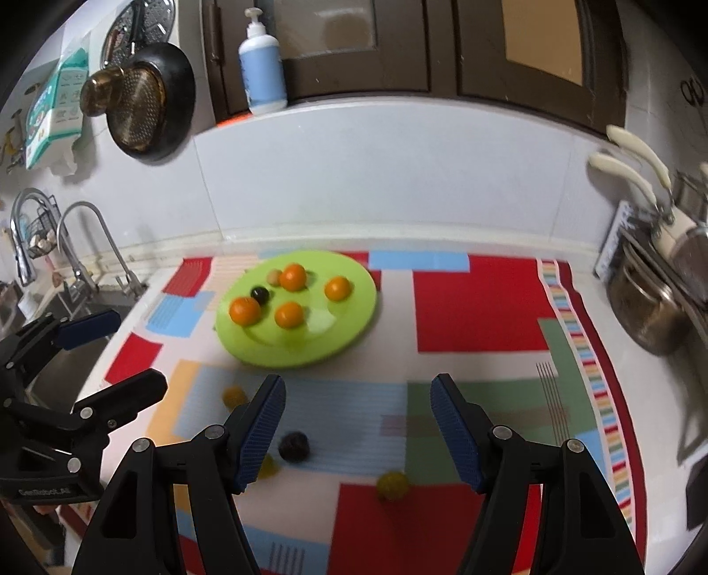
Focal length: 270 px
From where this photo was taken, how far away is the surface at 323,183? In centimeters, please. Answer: 36.9 centimeters.
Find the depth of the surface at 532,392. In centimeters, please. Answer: Estimated at 24.1 centimeters.
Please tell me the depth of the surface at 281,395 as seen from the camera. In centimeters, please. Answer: I'd say 10.8 centimeters.
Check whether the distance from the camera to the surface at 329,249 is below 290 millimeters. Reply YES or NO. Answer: NO
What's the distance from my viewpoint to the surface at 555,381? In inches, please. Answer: Roughly 9.6 inches from the viewpoint.
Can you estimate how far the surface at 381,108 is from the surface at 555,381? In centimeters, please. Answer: Best guess: 39.6 centimeters.
